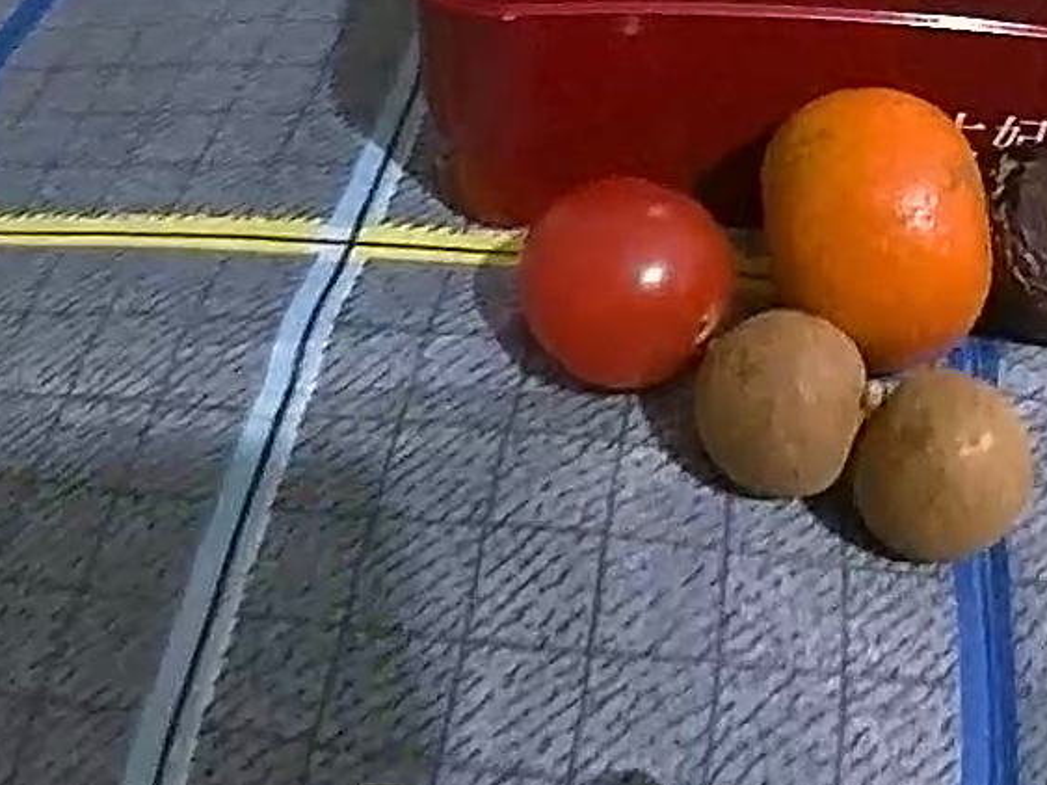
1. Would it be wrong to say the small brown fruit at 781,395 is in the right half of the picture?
No.
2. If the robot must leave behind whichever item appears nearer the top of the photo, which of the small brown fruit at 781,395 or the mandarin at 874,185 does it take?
The small brown fruit.
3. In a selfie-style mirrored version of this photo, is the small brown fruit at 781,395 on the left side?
Yes.
